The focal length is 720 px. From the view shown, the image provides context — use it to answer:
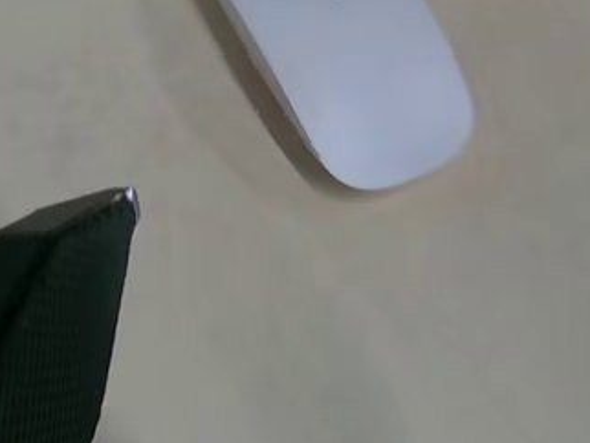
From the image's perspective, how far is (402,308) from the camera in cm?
18.3

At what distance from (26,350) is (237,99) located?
14.1 centimetres

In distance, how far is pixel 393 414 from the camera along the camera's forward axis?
0.557 ft

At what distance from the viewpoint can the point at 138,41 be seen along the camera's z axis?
0.205 m

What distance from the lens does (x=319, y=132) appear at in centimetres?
19.5

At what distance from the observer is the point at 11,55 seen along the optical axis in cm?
19.7

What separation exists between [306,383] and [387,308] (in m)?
0.029

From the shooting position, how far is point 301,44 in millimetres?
208

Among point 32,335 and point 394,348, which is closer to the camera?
point 32,335

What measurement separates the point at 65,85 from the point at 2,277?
0.447ft

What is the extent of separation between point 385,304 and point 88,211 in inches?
4.31

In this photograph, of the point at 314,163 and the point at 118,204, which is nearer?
the point at 118,204

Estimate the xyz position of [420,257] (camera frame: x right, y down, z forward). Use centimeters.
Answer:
(3.3, 0.9, 19.2)

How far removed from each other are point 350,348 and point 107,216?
0.321 feet

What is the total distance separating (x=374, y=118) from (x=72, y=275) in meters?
0.133

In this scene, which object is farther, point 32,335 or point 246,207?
point 246,207

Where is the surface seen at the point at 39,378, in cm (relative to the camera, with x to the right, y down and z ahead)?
(-2.4, 1.5, 7.1)

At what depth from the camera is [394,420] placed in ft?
0.555

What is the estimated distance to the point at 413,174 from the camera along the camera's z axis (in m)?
0.198

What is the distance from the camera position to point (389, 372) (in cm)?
17.5

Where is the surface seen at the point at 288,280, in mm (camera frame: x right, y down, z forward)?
(-1, 14, 180)
